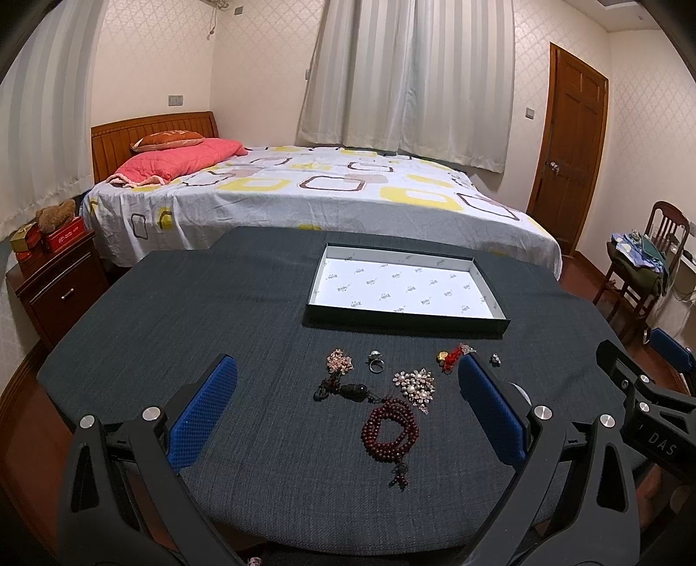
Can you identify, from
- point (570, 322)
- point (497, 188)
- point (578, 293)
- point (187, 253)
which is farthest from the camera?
point (497, 188)

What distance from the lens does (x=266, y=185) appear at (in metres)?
0.843

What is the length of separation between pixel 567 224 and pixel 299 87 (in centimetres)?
272.7

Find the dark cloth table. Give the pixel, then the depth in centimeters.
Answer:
(218,305), 41.0 centimeters

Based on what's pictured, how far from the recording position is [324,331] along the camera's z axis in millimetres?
384

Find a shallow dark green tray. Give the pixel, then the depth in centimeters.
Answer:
(404, 320), 38.0 centimeters

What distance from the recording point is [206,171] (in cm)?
109.3

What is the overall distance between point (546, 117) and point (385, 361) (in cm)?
250.1

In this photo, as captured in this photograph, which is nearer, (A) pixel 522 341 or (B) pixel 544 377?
(B) pixel 544 377

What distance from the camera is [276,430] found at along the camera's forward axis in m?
0.248

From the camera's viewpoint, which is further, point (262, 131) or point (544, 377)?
point (262, 131)

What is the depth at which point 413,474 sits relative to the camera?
0.702 feet

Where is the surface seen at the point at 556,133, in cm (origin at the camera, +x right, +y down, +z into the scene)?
(178.0, -126.7, 149.9)

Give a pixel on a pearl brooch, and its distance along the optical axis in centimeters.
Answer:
(413,384), 30.4 centimeters

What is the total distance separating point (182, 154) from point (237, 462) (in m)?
1.424

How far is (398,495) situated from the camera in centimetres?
19.5

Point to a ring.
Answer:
(376, 362)

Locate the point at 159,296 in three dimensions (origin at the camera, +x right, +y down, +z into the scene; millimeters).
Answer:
(-351, 28, 411)

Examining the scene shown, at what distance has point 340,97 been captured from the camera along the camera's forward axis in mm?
1676

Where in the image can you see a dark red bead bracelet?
(389,431)

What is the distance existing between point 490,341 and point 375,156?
62.43 inches

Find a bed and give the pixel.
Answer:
(305, 196)

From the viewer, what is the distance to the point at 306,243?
0.645m
